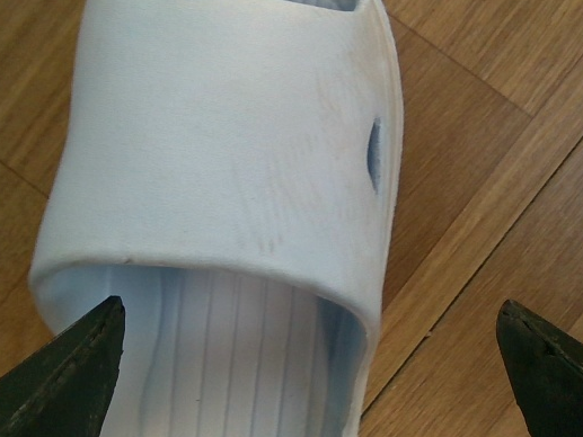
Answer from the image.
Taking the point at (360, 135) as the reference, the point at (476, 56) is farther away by 0.04 m.
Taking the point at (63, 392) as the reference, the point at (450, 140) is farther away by 0.08 m.
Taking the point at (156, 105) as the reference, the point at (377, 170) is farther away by 0.03 m.
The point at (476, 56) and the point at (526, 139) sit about 0.03 m from each other.
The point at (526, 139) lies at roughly 0.15 m from the camera.
